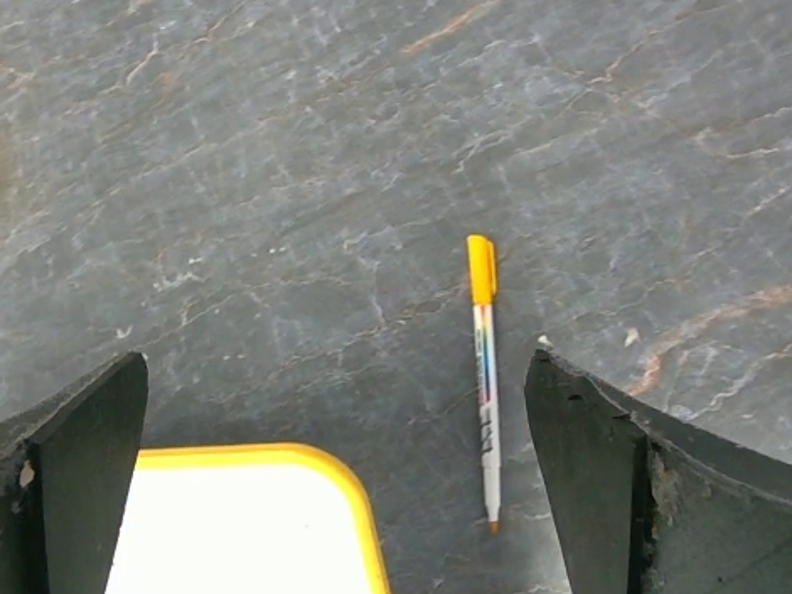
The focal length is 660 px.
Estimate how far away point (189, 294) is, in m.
0.456
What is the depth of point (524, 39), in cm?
43.1
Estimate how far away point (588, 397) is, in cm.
11.9
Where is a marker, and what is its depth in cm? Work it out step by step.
Location: (481, 250)
Endpoints: (480, 236), (498, 509)
Span in pixels = √((498 − 480)² + (509 − 236)²) = 274 px
Actual span ≈ 15.8 cm
Distance = focal length × actual span / span in pixels = 660 × 15.8 / 274 = 38.1 cm
